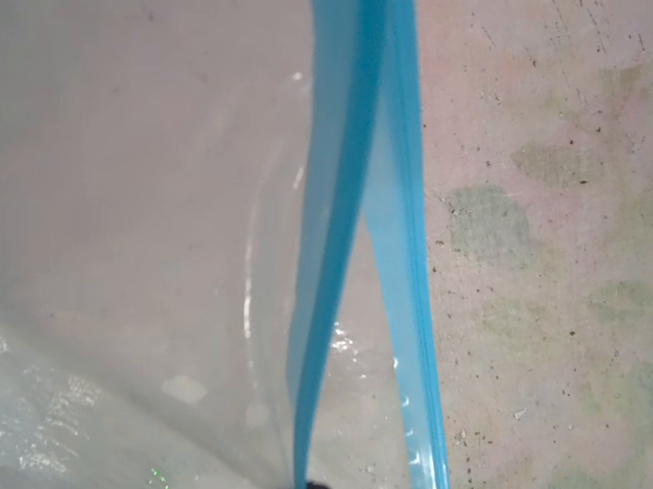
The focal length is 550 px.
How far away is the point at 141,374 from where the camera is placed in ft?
0.75

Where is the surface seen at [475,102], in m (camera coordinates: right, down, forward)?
(0.058, -0.053, 0.220)

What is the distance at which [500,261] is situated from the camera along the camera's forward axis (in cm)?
25.0

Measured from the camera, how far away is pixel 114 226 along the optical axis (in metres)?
0.20

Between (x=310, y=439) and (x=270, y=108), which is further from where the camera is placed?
(x=310, y=439)

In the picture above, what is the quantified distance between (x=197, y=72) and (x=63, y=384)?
0.419ft

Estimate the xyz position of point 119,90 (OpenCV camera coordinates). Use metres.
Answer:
(-0.073, -0.050, 0.187)

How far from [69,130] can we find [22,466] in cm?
13.4

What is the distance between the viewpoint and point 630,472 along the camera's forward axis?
0.32m

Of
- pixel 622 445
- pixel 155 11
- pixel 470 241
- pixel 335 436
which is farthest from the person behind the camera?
pixel 622 445

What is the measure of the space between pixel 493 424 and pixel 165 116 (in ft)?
0.68

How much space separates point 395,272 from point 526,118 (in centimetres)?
8.0

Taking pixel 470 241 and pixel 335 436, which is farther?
pixel 335 436

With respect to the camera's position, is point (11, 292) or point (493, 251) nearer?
point (11, 292)

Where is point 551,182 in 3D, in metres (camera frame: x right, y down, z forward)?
(0.095, -0.025, 0.242)

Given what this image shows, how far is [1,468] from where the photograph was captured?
0.23 metres

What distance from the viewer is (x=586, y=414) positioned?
295 millimetres

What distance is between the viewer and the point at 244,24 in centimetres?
18.9

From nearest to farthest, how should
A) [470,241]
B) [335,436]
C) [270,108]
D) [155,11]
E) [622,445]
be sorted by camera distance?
[155,11] < [270,108] < [470,241] < [335,436] < [622,445]

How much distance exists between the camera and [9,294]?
0.20 m

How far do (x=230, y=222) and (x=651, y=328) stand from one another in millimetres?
213

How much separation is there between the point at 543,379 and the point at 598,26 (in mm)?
153

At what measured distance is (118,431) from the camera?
236 mm
